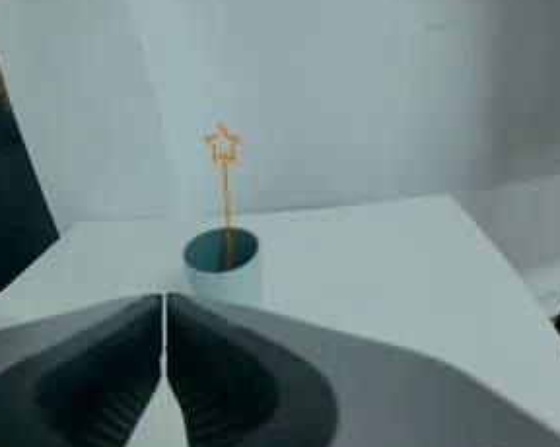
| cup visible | yes |
